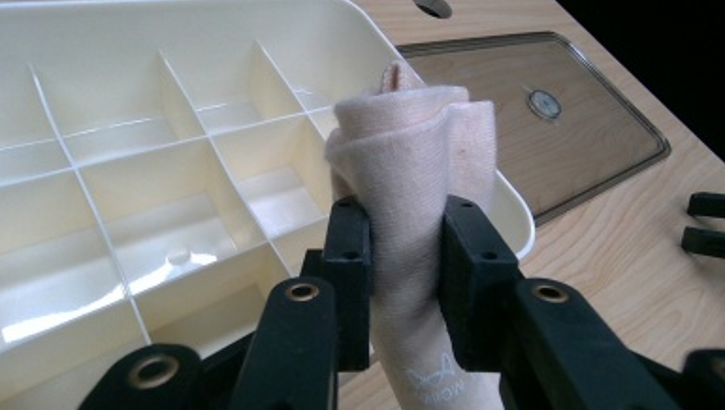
When you look at this picture and think about how far things are from the camera, which would you say is nearer, the rolled cloth @ 415,168 or the spot at pixel 658,123?

rolled cloth @ 415,168

How far does the camera sit from the spot at pixel 108,365, in millimeters? Just the number.

175

Less than 600 mm between the lens and the spot at pixel 641,247? True or false?

true

From the rolled cloth @ 415,168, how far is the spot at pixel 658,123, in millimeters? Just the number.

531

What depth does the camera see the spot at pixel 83,260 at, in millimeters? Just the number.

193

Which of the spot at pixel 682,177 and the spot at pixel 117,356 is the camera farther from?

spot at pixel 682,177

Find the distance between the spot at pixel 219,395 and the camera. [millimeters] Just the number.

64

